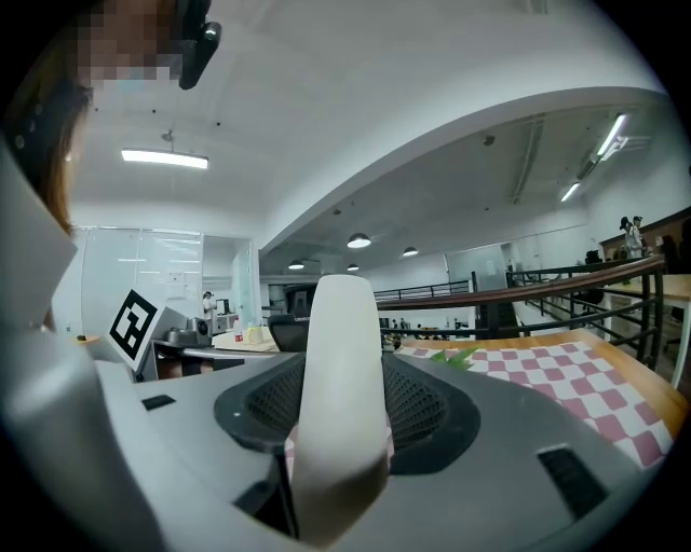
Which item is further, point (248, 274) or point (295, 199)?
point (248, 274)

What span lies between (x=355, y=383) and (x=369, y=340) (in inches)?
1.20

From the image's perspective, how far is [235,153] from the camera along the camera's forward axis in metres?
2.05

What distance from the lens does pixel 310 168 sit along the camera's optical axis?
194.7 centimetres

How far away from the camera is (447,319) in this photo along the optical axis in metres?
4.49

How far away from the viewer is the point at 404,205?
148.81 inches

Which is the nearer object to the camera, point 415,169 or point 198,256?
point 198,256

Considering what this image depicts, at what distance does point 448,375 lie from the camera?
0.06 meters

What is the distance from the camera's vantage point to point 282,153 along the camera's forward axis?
7.578 feet

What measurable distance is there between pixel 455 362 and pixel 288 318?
726 mm

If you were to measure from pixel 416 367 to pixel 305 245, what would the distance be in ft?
17.57

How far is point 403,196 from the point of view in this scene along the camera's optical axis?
3.43 meters

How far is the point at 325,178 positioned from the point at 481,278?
504.6cm

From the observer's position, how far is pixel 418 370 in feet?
0.25

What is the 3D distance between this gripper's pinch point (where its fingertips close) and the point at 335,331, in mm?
14

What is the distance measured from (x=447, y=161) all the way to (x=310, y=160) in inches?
94.51

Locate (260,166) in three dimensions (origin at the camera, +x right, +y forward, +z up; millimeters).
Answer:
(-1515, 2471, 1982)

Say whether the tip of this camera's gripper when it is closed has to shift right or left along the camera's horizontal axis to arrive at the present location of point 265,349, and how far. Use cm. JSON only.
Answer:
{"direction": "left", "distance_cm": 56.6}

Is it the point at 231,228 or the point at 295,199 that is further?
the point at 231,228

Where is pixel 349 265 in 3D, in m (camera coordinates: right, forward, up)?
(0.202, 5.962, 0.332)

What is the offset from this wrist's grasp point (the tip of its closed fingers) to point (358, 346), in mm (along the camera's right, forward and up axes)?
(17, -3, 5)

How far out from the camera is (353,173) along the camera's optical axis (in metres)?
1.37

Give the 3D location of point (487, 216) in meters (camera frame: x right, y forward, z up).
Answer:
(4.014, 3.540, 1.642)

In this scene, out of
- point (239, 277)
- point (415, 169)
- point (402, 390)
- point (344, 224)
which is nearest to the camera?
point (402, 390)

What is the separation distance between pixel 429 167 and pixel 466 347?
3.18 metres

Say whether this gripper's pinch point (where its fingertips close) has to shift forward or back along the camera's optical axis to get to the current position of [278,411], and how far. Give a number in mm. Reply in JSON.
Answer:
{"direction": "back", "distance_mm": 35}

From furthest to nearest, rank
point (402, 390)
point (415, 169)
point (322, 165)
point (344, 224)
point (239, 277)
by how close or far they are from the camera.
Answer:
1. point (344, 224)
2. point (239, 277)
3. point (415, 169)
4. point (322, 165)
5. point (402, 390)
